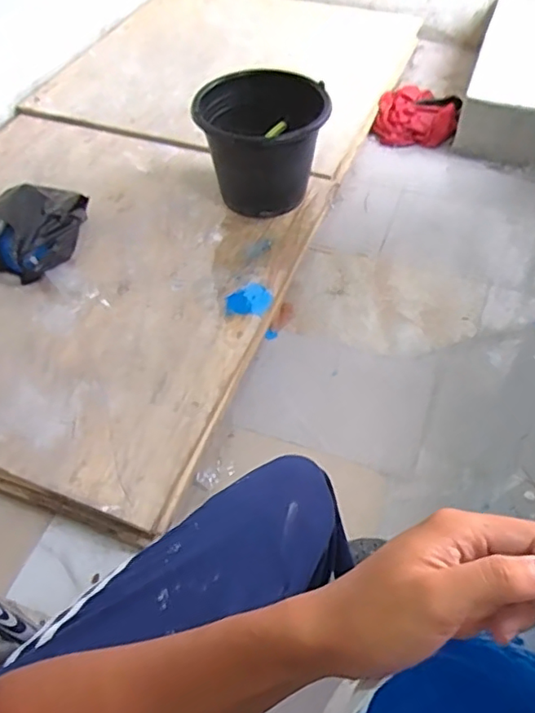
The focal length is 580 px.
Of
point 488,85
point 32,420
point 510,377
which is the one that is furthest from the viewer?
point 488,85

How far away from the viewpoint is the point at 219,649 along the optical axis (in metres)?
0.322

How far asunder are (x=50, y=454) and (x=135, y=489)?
194 mm

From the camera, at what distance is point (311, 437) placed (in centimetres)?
125.4

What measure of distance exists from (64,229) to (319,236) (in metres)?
0.667

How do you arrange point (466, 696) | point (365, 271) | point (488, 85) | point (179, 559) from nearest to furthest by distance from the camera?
point (466, 696) < point (179, 559) < point (365, 271) < point (488, 85)

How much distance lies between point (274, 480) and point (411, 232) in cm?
119.7

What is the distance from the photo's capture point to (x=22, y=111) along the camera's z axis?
1.869 m

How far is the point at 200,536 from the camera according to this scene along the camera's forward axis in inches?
21.97

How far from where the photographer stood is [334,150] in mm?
1687

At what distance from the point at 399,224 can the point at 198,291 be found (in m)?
0.634

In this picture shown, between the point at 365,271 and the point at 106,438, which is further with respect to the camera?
the point at 365,271

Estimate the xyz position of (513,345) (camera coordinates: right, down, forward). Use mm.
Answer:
(569, -26, 1354)

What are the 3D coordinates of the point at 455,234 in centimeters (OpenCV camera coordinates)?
(51.5, -33.5, 160.5)

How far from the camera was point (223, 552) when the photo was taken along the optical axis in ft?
1.778

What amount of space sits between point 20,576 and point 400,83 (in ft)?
6.194

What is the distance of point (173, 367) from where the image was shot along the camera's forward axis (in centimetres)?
122.1

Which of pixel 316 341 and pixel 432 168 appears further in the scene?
pixel 432 168

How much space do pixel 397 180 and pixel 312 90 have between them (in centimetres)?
39.0

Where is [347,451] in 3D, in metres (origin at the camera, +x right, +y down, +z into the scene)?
(0.171, 0.203, 1.240)

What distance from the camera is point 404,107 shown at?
188.2 centimetres

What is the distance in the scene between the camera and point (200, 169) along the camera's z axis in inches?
65.18

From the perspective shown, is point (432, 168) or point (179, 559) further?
point (432, 168)
